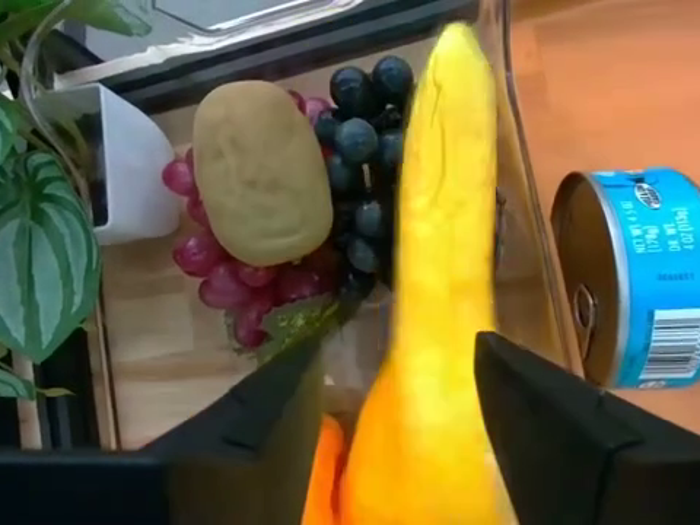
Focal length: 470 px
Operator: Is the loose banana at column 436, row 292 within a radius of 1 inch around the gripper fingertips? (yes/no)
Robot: No.
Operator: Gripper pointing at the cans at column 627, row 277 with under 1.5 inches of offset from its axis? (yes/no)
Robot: No.
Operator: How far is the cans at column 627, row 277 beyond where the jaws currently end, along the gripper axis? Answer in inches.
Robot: 1.5 inches.
